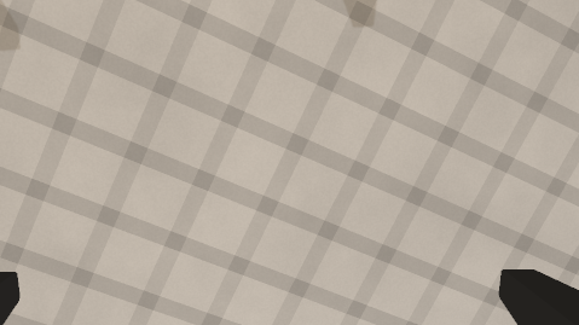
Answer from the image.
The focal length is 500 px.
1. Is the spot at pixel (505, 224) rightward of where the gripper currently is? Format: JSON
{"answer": true}
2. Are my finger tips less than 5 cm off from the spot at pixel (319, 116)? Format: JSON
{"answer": false}
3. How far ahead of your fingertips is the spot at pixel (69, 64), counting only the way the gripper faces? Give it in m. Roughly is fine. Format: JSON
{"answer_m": 0.07}
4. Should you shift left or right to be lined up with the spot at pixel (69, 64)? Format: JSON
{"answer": "left"}
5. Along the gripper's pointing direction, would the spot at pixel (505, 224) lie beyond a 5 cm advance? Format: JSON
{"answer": true}
